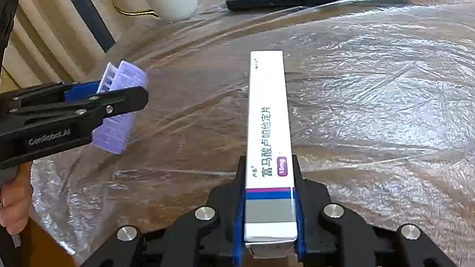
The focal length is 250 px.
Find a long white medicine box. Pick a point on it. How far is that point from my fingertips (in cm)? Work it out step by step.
Where the fingertips would meet: at (270, 174), depth ~ 12.9 cm
Long white medicine box: at (268, 132), depth ~ 11.5 cm
Forward = object depth - fingertip depth = 11.5 - 12.9 = -1.4 cm
Right of the fingertips ~ -0.1 cm
Down from the fingertips ~ -2.4 cm
Straight-line distance = sqrt(forward**2 + right**2 + down**2) = sqrt((-1.4)**2 + (-0.1)**2 + (-2.4)**2) = 2.8 cm
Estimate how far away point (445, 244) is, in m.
0.115
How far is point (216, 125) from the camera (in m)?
0.234
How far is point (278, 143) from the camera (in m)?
0.110
